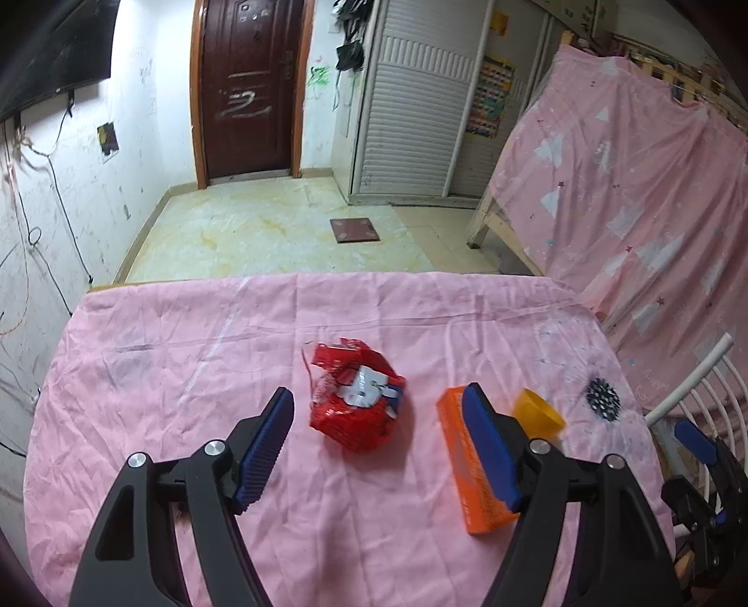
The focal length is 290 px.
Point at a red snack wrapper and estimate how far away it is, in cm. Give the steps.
Pixel: (356, 395)
Opposite edges: (311, 385), (399, 405)
Size in the image = √((399 - 311)² + (405 - 385)²) = 90 px
Physical size ≈ 5.1 cm
Depth = focal length · physical size / size in the image = 290 · 5.1 / 90 = 16.4 cm
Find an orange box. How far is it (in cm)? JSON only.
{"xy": [484, 513], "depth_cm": 11.6}
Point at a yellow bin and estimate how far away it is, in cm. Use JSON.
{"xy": [536, 416], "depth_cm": 15.1}
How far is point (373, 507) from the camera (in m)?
0.133
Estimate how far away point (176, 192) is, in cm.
182.7
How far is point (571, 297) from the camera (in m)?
0.286
